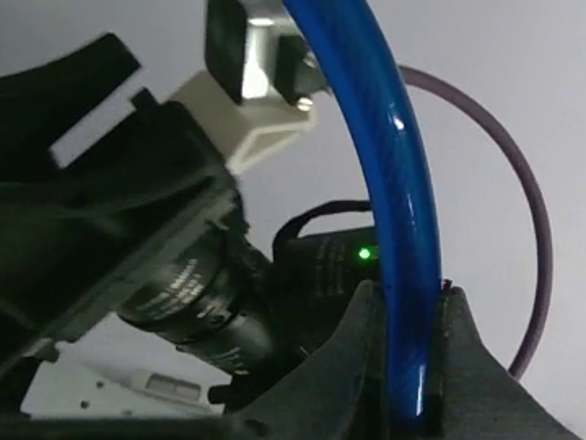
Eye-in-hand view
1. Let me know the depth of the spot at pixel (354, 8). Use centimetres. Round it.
11
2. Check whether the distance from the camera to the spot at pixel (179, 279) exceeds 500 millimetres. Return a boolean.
false
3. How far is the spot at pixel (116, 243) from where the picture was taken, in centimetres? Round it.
25
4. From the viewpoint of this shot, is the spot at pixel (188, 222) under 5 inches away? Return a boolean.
false
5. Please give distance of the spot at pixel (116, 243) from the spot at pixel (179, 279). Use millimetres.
51
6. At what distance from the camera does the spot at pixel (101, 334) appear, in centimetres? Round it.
85
